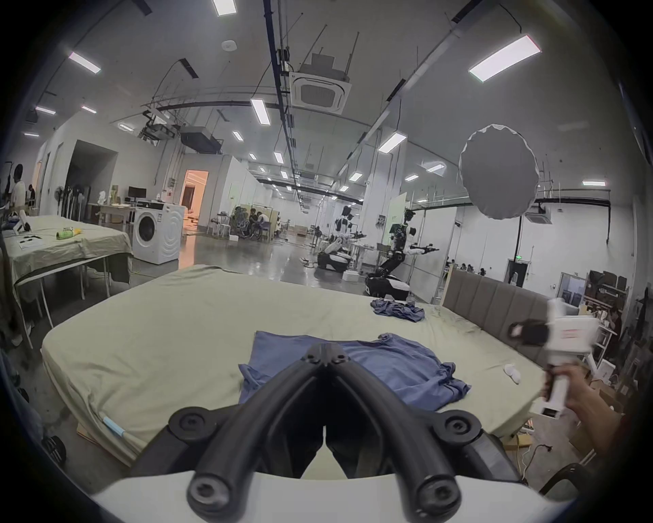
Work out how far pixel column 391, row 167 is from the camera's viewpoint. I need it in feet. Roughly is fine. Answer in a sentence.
The distance between the lens and pixel column 391, row 167 is 20ft.
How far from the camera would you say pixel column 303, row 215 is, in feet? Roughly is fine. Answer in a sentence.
Pixel column 303, row 215 appears at a camera distance of 26ft.
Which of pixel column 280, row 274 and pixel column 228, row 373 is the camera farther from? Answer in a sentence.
In terms of distance to the camera, between pixel column 280, row 274 and pixel column 228, row 373 the larger belongs to pixel column 280, row 274.
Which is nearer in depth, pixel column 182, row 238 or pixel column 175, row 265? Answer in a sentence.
Of pixel column 182, row 238 and pixel column 175, row 265, the lower depth value goes to pixel column 175, row 265.
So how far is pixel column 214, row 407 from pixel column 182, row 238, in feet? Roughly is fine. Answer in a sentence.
The actual distance between pixel column 214, row 407 and pixel column 182, row 238 is close to 18ft.
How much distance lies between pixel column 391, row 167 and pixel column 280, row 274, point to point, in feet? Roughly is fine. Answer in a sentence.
From pixel column 391, row 167 to pixel column 280, row 274 it is 18ft.
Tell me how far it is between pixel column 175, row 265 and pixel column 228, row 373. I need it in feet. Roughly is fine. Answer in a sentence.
The actual distance between pixel column 175, row 265 and pixel column 228, row 373 is close to 9ft.
